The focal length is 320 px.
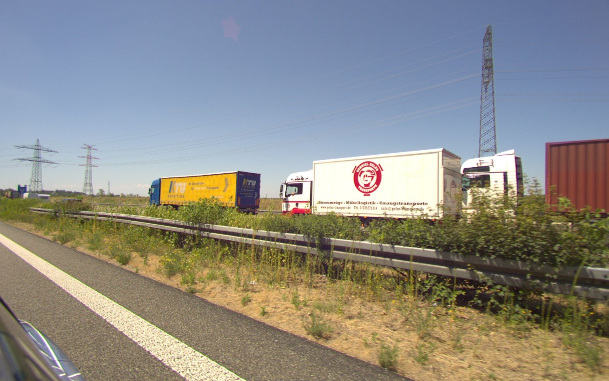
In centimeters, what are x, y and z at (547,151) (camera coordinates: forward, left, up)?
(1295, -1016, 151)

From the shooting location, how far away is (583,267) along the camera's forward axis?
3.07 metres

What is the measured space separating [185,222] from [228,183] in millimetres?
19362

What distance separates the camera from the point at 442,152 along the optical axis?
1172 cm

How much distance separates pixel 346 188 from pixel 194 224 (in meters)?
8.17

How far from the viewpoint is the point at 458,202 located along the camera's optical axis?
4210mm

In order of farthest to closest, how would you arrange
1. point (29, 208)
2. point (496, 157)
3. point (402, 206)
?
point (29, 208) > point (496, 157) > point (402, 206)

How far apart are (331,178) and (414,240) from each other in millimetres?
10866

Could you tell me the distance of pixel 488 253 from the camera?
3583 mm

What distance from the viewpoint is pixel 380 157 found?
13.4 meters

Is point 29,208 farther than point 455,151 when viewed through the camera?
Yes

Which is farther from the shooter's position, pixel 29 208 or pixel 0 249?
pixel 29 208

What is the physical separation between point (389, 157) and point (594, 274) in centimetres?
1037

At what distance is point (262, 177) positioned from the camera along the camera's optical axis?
25.6 m

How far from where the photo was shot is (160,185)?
35.1m

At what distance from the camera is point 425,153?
39.8ft

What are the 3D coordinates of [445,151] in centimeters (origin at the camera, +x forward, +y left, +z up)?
(1167, -536, 136)

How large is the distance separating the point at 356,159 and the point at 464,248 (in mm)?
10501

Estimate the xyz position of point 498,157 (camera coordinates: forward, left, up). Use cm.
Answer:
(1054, -662, 103)

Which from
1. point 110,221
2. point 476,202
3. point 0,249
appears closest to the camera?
point 476,202

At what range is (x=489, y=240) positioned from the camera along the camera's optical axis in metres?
3.69

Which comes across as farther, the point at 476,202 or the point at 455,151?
the point at 455,151

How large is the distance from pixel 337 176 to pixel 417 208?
1067cm
